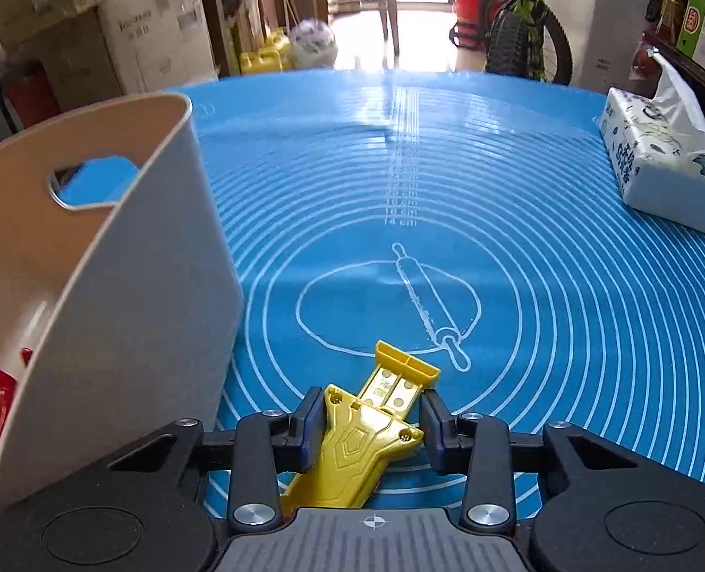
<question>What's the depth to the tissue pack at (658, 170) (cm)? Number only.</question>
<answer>21.3</answer>
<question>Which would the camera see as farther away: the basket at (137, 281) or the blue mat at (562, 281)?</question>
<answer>blue mat</answer>
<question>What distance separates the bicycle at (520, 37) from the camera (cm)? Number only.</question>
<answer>48.3</answer>
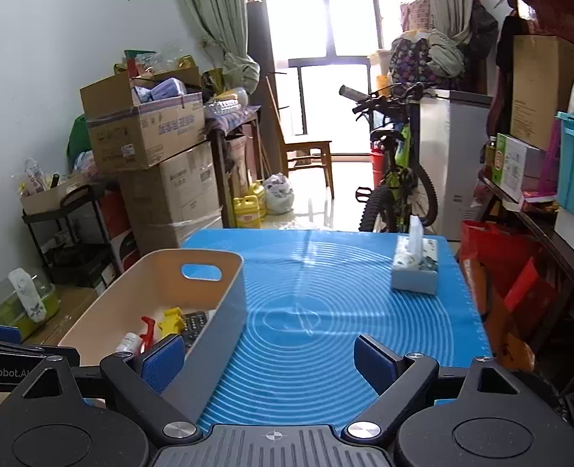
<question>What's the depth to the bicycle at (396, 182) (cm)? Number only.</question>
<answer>117.8</answer>
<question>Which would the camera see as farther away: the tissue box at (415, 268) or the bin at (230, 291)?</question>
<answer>tissue box</answer>
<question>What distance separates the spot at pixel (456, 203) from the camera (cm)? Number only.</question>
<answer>150.8</answer>
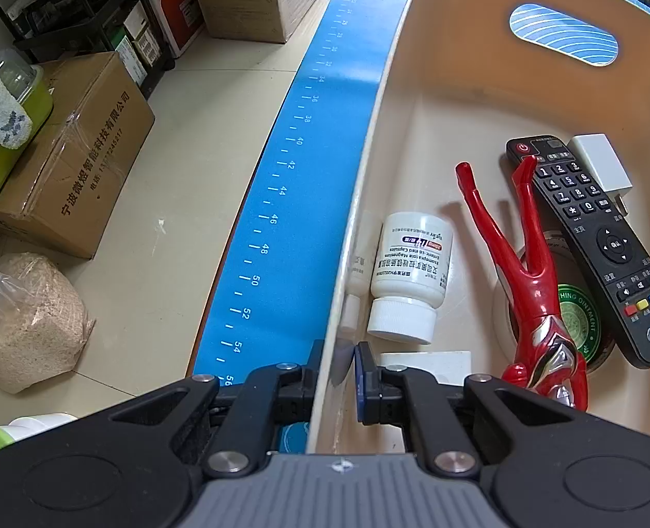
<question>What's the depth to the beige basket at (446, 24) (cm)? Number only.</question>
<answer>20.3</answer>
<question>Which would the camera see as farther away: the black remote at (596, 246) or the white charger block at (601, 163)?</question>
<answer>white charger block</answer>
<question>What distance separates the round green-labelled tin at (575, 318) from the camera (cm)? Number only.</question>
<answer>18.1</answer>
